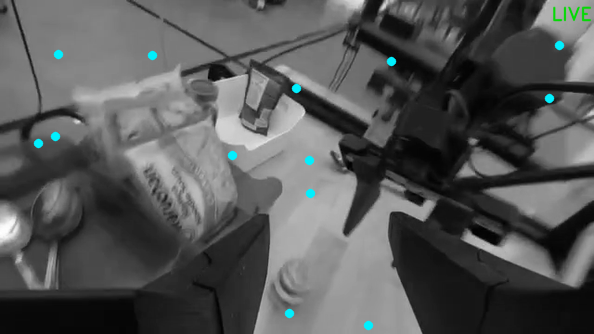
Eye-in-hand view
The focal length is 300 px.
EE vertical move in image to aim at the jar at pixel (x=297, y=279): down
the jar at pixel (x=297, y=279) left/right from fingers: 1.3 cm to the left
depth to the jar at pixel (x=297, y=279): 30.7 cm
